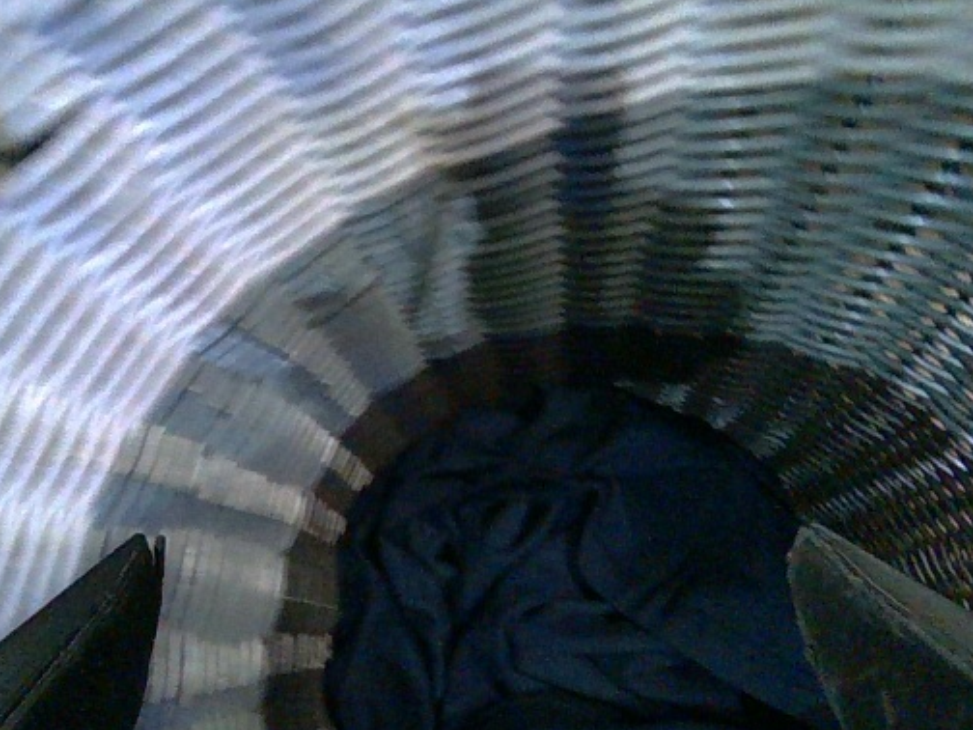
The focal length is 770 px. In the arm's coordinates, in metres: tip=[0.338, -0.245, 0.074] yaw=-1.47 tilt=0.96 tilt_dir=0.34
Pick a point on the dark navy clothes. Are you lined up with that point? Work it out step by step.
Dark navy clothes: at (583, 620)
Going straight down, the gripper lands at: (601, 656)
Offset right in the image ≈ -0.007 m
Offset up in the image ≈ 0.016 m
Image right, in the arm's axes = (cos(yaw), sin(yaw)) = (cos(-1.47), sin(-1.47)) = (0.101, -0.995)
Image up, in the arm's axes = (-sin(yaw), cos(yaw)) = (0.995, 0.101)
Move = offset right * image right + offset up * image up = -0.007 * (0.101, -0.995) + 0.016 * (0.995, 0.101) = (0.015, 0.009) m
Target = tip + move = (0.338, -0.245) + (0.015, 0.009) = (0.353, -0.236) m
Length of the move = sqrt(0.015^2 + 0.009^2) = 0.017 m
Lined up (within 0.02 m)? 0.017 < 0.02, so yes
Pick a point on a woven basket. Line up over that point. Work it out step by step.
Woven basket: at (122, 290)
Going straight down, the gripper lands at: (601, 656)
Offset right in the image ≈ -0.106 m
Offset up in the image ≈ 0.085 m
Image right, in the arm's axes = (cos(yaw), sin(yaw)) = (cos(-1.47), sin(-1.47)) = (0.101, -0.995)
Image up, in the arm's axes = (-sin(yaw), cos(yaw)) = (0.995, 0.101)
Move = offset right * image right + offset up * image up = -0.106 * (0.101, -0.995) + 0.085 * (0.995, 0.101) = (0.074, 0.114) m
Target = tip + move = (0.338, -0.245) + (0.074, 0.114) = (0.412, -0.131) m
Length of the move = sqrt(0.074^2 + 0.114^2) = 0.136 m
Already lined up (within 0.02 m)? 0.136 >= 0.02, so no
